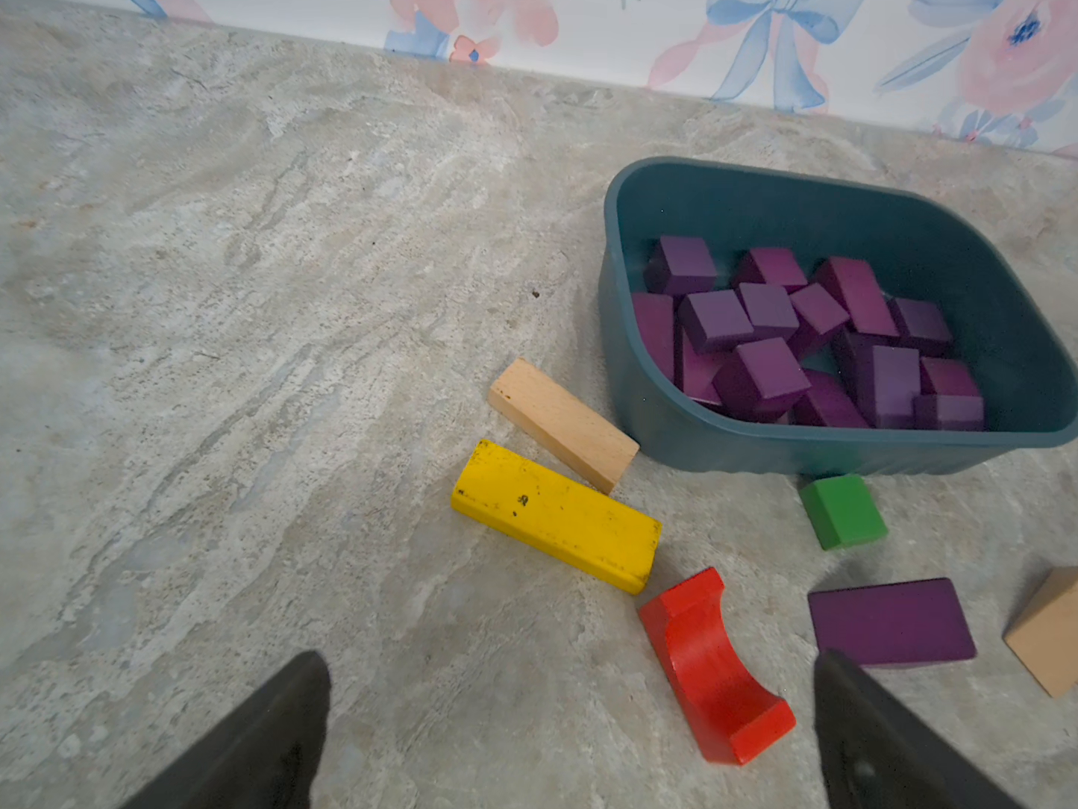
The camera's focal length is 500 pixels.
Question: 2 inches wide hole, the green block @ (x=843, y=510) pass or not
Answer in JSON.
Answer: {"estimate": true}

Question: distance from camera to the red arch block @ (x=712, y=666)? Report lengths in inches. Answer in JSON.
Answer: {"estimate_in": 7.9}

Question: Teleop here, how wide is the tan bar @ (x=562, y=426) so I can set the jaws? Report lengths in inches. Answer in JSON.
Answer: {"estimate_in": 1.1}

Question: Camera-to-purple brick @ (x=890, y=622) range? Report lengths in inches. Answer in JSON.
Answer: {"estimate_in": 8.3}

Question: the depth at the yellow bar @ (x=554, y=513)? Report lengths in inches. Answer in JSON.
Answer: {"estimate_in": 8.5}

